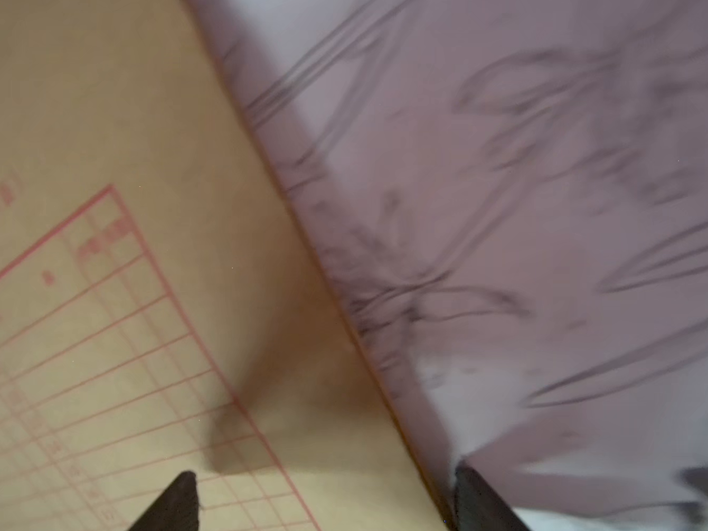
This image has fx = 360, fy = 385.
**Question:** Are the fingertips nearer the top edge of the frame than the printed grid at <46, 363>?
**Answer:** no

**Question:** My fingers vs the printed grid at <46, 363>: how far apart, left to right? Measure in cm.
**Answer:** left 8.5 centimetres

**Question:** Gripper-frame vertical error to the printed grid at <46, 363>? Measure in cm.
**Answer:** up 2.1 centimetres

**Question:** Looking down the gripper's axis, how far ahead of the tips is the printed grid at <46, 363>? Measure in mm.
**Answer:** 24 millimetres

